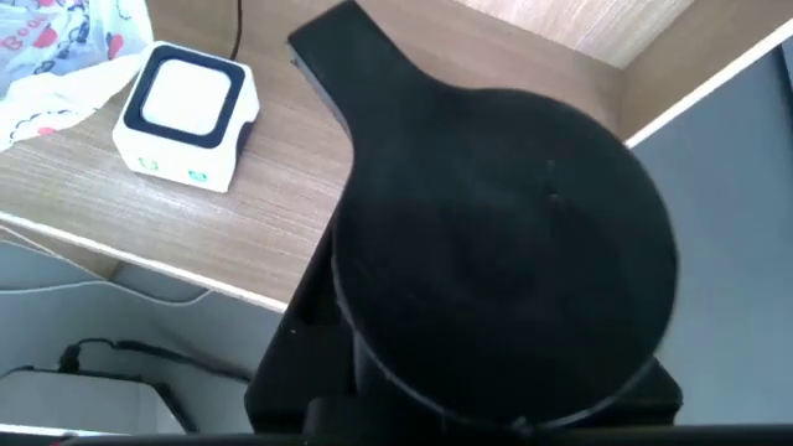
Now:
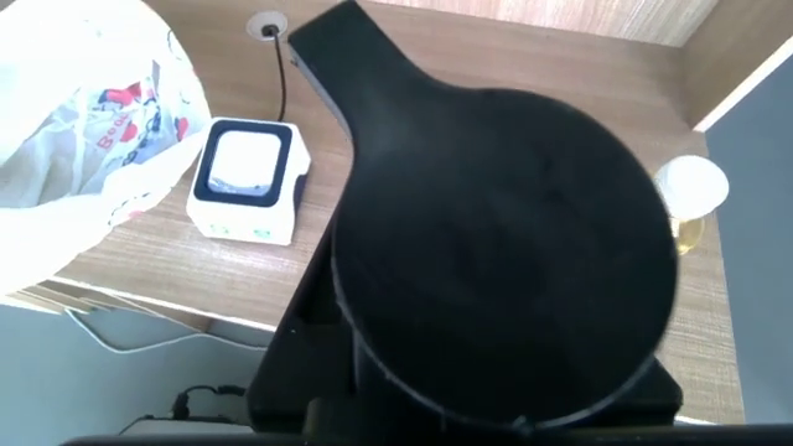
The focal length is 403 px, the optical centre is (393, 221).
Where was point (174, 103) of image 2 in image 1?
[107, 15]
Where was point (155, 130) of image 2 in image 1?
[80, 42]
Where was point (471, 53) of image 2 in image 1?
[436, 33]
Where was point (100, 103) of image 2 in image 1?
out of view
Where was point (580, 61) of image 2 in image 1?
[535, 63]
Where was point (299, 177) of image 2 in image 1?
[245, 124]
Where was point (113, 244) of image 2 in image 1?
[12, 162]
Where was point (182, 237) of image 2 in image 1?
[102, 166]
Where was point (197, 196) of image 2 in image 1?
[127, 123]
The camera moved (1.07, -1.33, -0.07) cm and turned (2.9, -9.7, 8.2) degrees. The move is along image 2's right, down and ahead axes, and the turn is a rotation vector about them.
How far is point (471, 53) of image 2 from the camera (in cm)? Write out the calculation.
In image 1: (436, 33)
Lens distortion: small
Corrected for the turn = (436, 33) rotated by (-2.9, 9.7, -8.2) degrees = (479, 44)
Disparity in y = 44 − 53 = -9 px, too small to triangulate
Depth by eye ≈ 55.7 cm
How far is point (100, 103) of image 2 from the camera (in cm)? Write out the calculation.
In image 1: out of view, so can't triangulate
Depth by eye ≈ 50.7 cm
